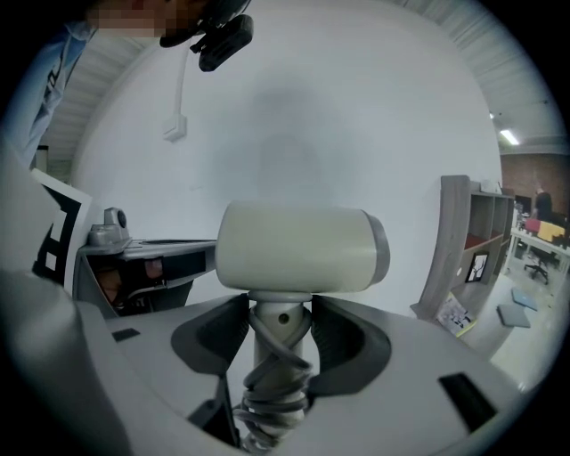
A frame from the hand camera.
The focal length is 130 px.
lens-to-hair dryer at (298, 248) distance: 7.3 cm
the spot at (260, 249) camera depth: 7.2 cm
depth at the spot at (328, 185): 37.8 cm
the spot at (281, 258) camera depth: 7.2 cm
